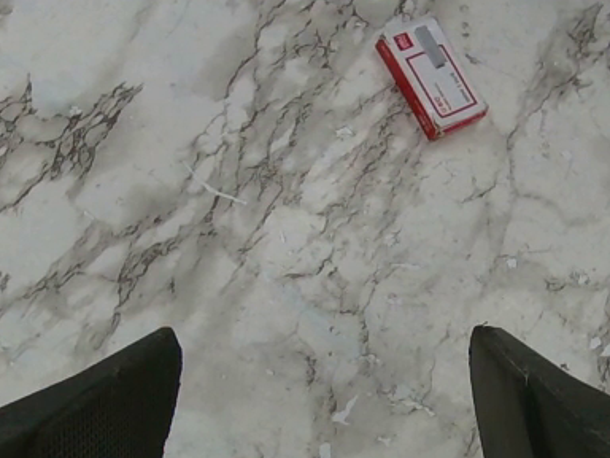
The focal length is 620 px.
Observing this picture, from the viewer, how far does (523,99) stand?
0.387m

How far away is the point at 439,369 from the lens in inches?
13.07

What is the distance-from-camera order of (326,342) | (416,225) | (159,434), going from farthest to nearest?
(416,225) > (326,342) > (159,434)

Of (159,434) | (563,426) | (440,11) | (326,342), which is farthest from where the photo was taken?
(440,11)

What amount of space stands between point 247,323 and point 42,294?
0.335 ft

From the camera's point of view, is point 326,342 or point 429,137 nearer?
point 326,342

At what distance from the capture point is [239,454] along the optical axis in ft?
1.010

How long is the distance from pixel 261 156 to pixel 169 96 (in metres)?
0.061

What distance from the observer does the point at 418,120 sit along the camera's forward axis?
1.213ft

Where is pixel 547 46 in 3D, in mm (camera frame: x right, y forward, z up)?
(158, 400, 119)

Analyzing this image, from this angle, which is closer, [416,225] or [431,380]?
[431,380]

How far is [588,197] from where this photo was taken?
373 mm

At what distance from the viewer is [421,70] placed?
36.5 centimetres

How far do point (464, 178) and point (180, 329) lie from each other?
0.183 metres

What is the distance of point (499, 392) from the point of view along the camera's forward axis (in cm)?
11.8

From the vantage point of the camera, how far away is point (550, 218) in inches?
14.41

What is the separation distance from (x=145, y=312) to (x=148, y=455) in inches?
7.95

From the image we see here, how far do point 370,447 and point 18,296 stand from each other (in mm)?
193

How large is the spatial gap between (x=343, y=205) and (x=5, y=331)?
0.602 feet

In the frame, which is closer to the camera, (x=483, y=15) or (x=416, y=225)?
(x=416, y=225)

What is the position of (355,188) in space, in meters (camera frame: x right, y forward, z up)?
(0.029, 0.355, 0.023)

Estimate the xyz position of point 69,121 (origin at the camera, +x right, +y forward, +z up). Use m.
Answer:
(-0.125, 0.346, 0.057)

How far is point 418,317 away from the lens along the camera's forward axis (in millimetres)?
339
